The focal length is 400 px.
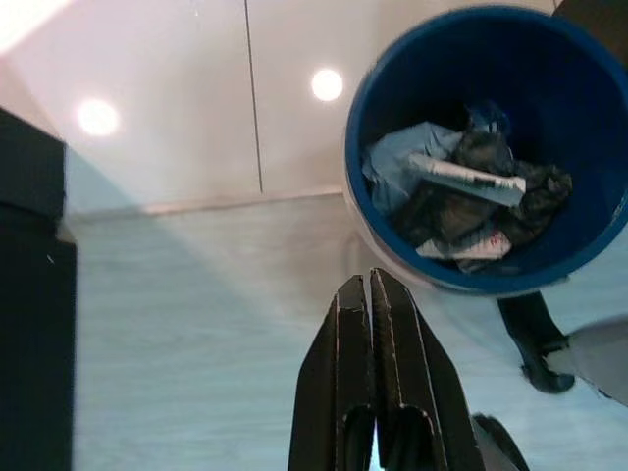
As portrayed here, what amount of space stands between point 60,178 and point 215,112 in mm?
283

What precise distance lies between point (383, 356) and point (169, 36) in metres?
0.821

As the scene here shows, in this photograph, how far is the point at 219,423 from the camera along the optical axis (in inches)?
24.37

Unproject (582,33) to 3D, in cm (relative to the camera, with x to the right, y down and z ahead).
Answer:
(26.2, -20.0, 39.9)

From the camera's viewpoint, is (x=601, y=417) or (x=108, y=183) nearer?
(x=601, y=417)

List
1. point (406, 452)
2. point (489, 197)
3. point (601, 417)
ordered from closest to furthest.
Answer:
1. point (406, 452)
2. point (489, 197)
3. point (601, 417)

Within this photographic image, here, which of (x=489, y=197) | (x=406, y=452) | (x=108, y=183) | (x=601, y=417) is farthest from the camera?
(x=108, y=183)

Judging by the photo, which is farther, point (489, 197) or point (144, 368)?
point (144, 368)

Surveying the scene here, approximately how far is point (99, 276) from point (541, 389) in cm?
72.2

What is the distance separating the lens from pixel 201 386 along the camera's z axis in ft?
2.064

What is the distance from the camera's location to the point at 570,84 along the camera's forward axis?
44.1 cm

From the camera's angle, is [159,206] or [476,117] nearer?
[476,117]

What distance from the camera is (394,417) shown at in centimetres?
6.7

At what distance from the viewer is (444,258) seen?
0.527 m

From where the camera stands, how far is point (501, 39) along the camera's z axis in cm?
43.5

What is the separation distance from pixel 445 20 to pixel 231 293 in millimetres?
482

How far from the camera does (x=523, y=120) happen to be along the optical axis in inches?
20.86

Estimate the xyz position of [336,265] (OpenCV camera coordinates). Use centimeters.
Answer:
(2.8, 5.0, 64.8)

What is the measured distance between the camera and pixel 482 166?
485mm

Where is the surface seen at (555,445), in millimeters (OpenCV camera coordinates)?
(352, 316, 595)

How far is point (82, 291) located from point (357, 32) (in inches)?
25.66

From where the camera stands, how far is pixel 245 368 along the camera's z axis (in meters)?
0.631

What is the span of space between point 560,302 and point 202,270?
1.874 feet
